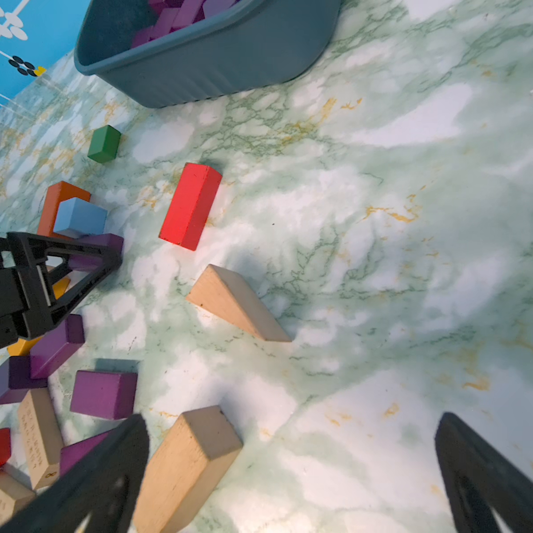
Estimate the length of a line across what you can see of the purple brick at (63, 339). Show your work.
Actual size ≈ 6.7 cm
Edge pixels: (30, 371), (82, 322)
Size in the image = √((82 - 30)² + (371 - 322)²) = 71 px
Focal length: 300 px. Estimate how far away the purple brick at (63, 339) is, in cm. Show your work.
Depth = focal length × actual size / size in the image = 300 × 6.7 / 71 = 28.3 cm
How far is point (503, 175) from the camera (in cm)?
14.2
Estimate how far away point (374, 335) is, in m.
0.151
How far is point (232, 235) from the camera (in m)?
0.212
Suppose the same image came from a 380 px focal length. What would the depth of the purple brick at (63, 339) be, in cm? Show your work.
Depth = focal length × actual size / size in the image = 380 × 6.7 / 71 = 35.9 cm
